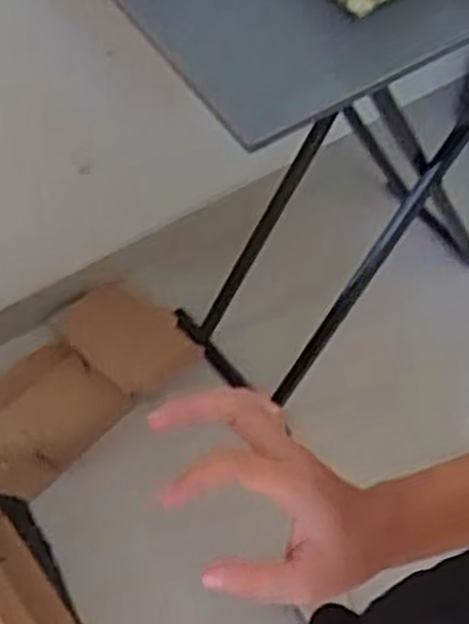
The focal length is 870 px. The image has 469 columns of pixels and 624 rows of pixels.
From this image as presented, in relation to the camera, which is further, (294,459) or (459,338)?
(459,338)

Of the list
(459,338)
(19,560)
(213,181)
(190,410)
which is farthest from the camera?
(459,338)

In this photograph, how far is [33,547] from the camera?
47.91 inches

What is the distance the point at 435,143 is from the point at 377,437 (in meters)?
0.67

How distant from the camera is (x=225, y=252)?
1598mm

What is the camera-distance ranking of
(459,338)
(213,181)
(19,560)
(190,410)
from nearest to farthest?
(190,410) < (19,560) < (213,181) < (459,338)

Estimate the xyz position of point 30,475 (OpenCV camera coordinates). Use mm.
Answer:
(-348, 279, 1453)

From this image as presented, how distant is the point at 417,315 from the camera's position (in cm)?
163.5

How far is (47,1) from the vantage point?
1.11 meters

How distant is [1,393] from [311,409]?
0.56 meters

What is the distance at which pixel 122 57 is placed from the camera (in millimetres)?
1226

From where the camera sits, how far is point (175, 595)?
1836 mm

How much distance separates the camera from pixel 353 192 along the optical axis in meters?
1.48

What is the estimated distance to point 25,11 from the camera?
1110 mm

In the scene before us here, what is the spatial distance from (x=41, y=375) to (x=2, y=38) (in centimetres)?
59.1

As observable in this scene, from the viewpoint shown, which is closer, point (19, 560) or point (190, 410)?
point (190, 410)

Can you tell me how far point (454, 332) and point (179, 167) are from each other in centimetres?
63.1

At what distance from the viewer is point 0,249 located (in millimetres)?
1358

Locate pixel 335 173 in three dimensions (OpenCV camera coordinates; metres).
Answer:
(0.163, -0.224, 1.453)

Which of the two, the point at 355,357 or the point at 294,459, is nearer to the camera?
the point at 294,459

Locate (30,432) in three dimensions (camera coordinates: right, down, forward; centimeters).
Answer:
(-35.1, 20.8, 147.0)

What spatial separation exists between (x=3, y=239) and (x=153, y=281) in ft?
1.09

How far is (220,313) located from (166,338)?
0.12 m
